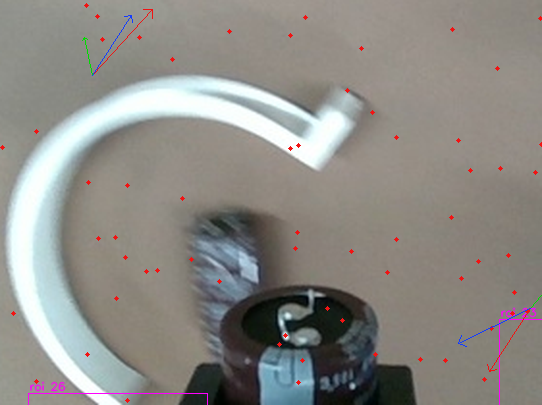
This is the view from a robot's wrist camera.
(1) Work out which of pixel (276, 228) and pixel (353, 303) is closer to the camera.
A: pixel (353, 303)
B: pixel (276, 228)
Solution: A
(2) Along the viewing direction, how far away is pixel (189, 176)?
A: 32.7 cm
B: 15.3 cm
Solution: A
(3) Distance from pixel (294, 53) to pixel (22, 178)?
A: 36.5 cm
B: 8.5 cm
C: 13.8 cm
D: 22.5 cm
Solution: C
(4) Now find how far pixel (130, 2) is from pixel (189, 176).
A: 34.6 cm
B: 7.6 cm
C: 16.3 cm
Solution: B
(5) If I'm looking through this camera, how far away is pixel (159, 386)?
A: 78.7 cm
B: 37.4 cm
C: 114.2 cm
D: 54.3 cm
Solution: B
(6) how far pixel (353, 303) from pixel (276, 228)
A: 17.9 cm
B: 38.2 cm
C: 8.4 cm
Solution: A
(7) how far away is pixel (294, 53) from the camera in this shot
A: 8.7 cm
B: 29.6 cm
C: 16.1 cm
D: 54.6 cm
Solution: B
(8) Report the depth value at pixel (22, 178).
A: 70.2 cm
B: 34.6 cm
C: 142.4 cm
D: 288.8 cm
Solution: B
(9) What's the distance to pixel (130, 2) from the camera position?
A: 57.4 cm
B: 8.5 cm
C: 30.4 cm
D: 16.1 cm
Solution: C
